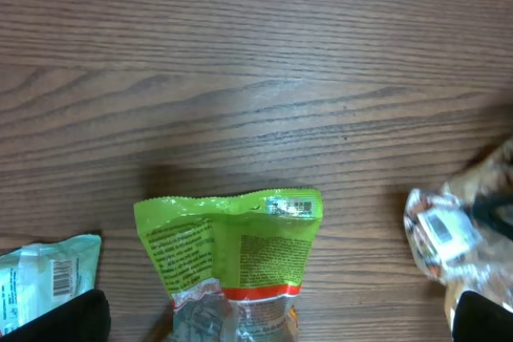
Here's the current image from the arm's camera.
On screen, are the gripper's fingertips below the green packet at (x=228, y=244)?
yes
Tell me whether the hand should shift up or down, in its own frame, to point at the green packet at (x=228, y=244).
down
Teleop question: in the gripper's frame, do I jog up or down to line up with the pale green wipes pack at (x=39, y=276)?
down
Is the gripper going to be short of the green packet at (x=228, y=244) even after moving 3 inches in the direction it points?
yes
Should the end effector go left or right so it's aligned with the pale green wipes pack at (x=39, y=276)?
left
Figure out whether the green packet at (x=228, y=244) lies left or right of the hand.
left
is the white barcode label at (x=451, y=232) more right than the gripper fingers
yes
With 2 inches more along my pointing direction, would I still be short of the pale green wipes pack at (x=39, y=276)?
yes
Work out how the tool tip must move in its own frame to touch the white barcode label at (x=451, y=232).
5.8 inches to the right, then 3.3 inches down, then 6.6 inches forward
